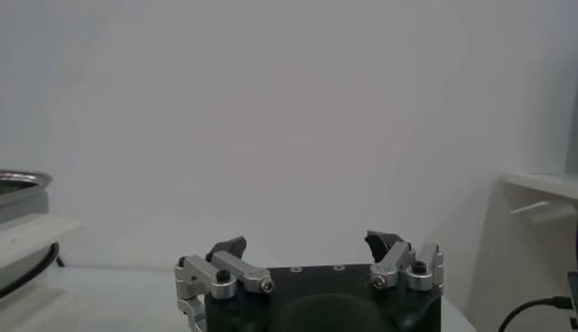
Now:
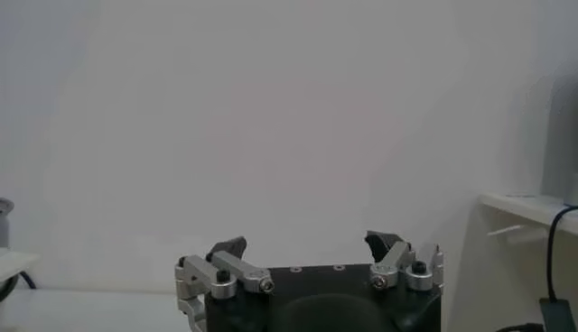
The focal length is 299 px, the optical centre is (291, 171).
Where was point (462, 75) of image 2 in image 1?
[486, 51]
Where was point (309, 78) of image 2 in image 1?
[330, 57]
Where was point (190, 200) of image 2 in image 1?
[212, 181]
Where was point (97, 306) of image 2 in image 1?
[125, 283]
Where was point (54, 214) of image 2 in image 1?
[80, 195]
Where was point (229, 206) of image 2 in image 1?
[251, 186]
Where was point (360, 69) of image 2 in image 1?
[382, 46]
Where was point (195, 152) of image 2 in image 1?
[216, 133]
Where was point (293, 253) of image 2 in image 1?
[314, 232]
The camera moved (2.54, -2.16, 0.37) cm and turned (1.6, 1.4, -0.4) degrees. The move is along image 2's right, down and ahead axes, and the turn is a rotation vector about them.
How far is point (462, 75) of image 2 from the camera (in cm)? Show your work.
Same point in image 1: (486, 51)
Lens distortion: small
Without the rotation = (486, 51) rotated by (-1.6, -1.4, 0.4) degrees = (475, 64)
Parallax in x = 475 - 462 = 13 px
Pixels from centre = 475 - 291 = 184 px
Depth = (focal length * move right - pixels from centre * move ahead) / parallax = (299 * 2.54 - 184 * 0.37) / 13 = (759.46 - 68.08) / 13 = 691.38 / 13 = 53.2 cm
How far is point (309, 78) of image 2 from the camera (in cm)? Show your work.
Same point in image 1: (330, 57)
Lens distortion: small
Without the rotation = (330, 57) rotated by (-1.6, -1.4, 0.4) degrees = (323, 67)
Parallax in x = 323 - 309 = 14 px
Pixels from centre = 323 - 291 = 32 px
Depth = (focal length * move right - pixels from centre * move ahead) / parallax = (299 * 2.54 - 32 * 0.37) / 14 = (759.46 - 11.84) / 14 = 747.62 / 14 = 53.4 cm
